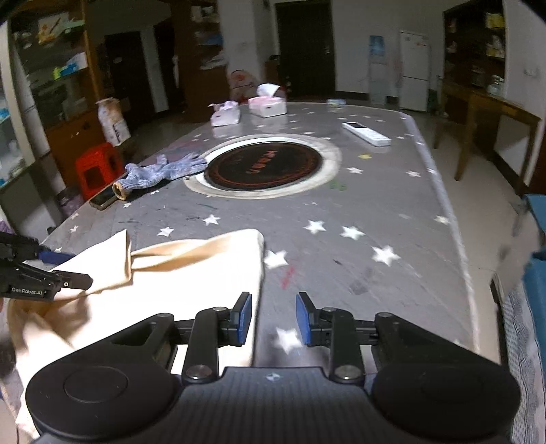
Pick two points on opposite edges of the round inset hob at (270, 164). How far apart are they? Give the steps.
Actual size ≈ 23.3 cm
Edges: (205, 172), (321, 158)
Apparent size = √((321 − 205)² + (172 − 158)²) = 117 px
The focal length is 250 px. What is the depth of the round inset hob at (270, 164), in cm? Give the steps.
Depth = focal length × actual size / apparent size = 250 × 23.3 / 117 = 49.8 cm
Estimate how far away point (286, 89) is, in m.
4.103
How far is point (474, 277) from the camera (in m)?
0.973
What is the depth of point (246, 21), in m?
2.972
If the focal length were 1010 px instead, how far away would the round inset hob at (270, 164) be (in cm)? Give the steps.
Depth = focal length × actual size / apparent size = 1010 × 23.3 / 117 = 201.1 cm
